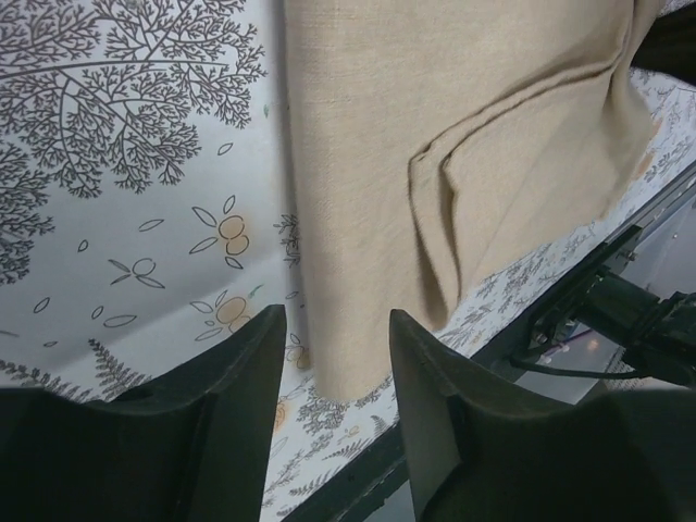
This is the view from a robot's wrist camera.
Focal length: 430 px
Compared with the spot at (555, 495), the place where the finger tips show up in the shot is higher.
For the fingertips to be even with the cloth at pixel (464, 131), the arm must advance 0.092 m.
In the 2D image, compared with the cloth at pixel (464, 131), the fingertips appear lower.
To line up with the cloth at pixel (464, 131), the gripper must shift right.
